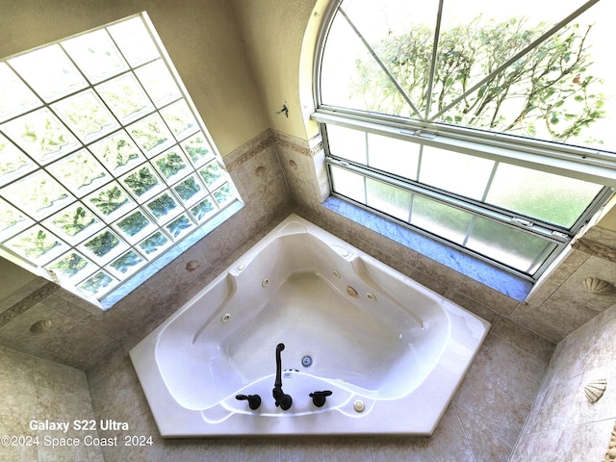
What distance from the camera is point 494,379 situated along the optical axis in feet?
5.08

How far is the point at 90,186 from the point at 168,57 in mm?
885

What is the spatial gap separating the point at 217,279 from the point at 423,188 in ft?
5.65

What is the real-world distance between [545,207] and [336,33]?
1.40 meters

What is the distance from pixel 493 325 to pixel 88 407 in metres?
2.60

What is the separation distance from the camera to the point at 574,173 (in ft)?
3.60

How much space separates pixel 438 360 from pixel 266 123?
2030 mm

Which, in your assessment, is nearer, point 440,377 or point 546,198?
point 546,198

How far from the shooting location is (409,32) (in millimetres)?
1274

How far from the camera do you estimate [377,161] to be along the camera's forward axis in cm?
191

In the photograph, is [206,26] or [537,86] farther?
[206,26]

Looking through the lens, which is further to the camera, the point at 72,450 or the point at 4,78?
the point at 72,450

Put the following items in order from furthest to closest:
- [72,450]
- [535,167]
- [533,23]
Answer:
[72,450]
[535,167]
[533,23]

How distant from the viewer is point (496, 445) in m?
1.37

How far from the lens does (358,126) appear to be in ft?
5.57

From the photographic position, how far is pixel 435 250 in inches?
75.9

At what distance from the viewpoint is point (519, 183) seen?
136 cm

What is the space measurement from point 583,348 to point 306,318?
70.5 inches

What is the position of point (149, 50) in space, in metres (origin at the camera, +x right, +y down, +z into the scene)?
(-0.90, -1.02, 1.56)

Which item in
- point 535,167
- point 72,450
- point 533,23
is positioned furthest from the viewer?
point 72,450

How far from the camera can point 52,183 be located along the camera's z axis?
152cm

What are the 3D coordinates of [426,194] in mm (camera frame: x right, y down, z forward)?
(755, -229, 1751)

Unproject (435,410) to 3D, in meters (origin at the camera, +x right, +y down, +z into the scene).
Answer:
(0.68, 0.96, 1.47)
